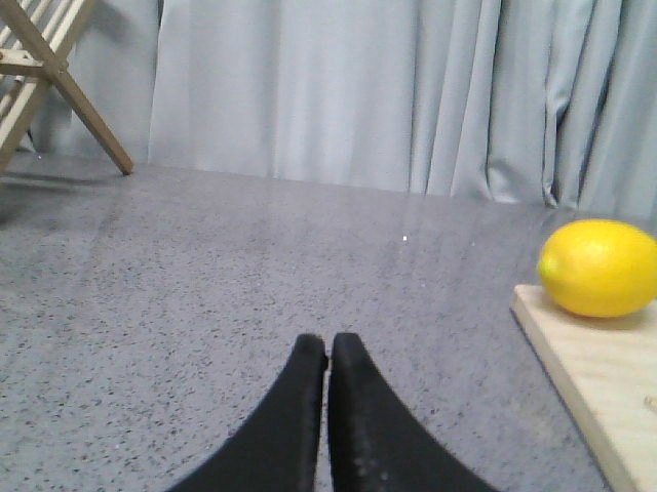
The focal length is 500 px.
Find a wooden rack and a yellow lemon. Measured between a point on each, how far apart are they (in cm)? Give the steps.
Wooden rack: pixel (40, 71), depth ~ 47.5 cm
Yellow lemon: pixel (598, 267), depth ~ 32.0 cm
Difference across the image ~ 46.9 cm
Depth difference = 47.5 - 32.0 = 15.5 cm
Straight-line distance = sqrt(difference across the image**2 + depth difference**2) = sqrt(46.9**2 + 15.5**2) = 49.4 cm
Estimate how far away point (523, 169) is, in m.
0.69
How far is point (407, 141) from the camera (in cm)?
69.3
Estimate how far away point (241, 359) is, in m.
0.29
